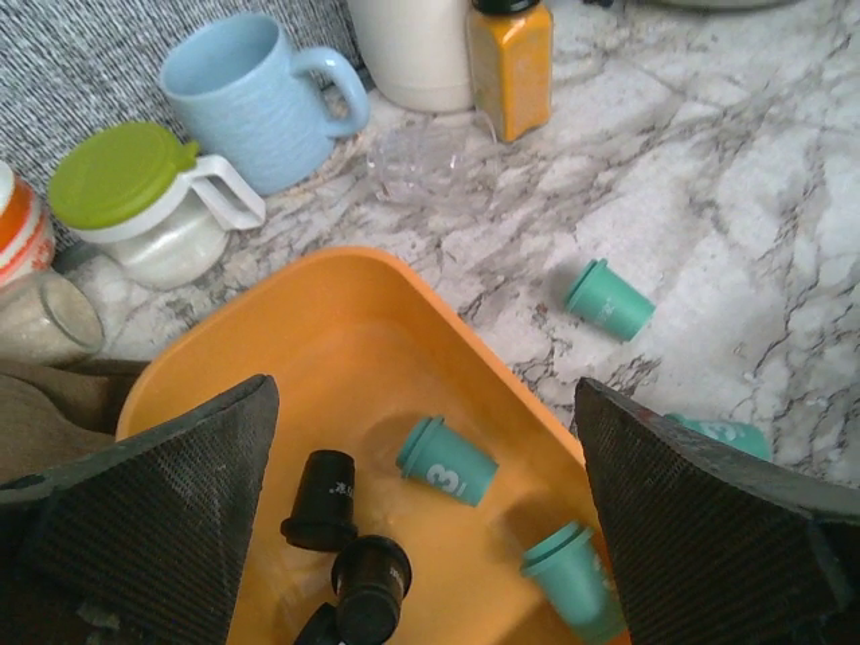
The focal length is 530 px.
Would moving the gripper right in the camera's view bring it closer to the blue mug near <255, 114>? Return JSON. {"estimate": "no"}
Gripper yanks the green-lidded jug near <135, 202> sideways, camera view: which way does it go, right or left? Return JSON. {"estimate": "right"}
